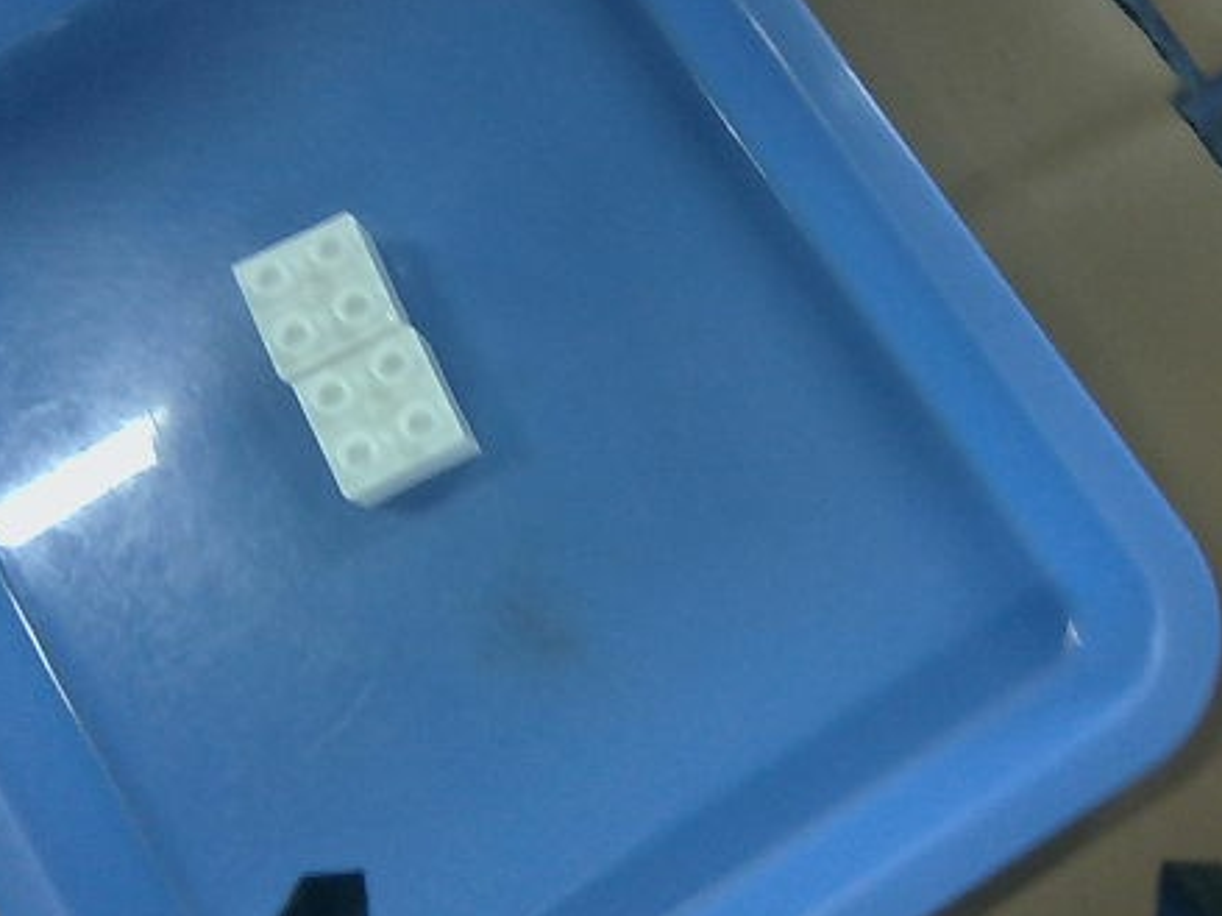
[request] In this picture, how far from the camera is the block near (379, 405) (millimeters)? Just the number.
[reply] 307
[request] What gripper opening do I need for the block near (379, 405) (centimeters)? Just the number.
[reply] 3.4
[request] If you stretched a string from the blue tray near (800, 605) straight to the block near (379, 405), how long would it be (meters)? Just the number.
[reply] 0.111
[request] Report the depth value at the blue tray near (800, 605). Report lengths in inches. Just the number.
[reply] 12.3
